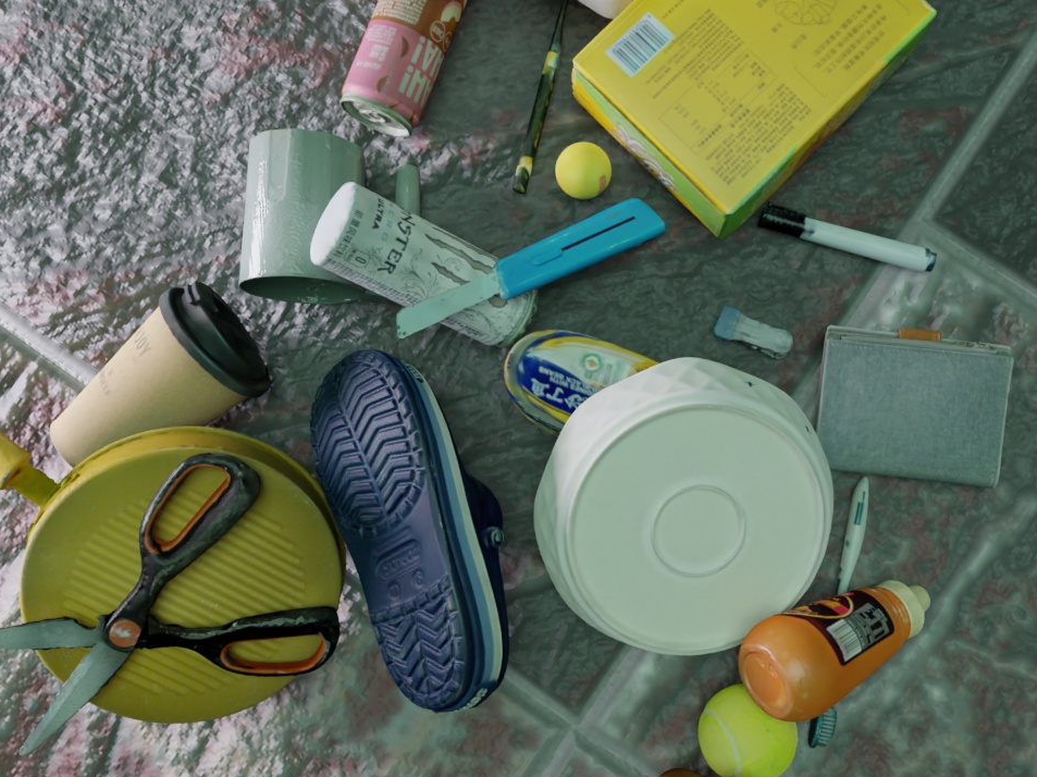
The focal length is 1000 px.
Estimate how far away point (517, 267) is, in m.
0.662
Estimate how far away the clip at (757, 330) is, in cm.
71.7
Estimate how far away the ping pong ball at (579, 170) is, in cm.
71.9
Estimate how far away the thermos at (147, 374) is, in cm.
68.3
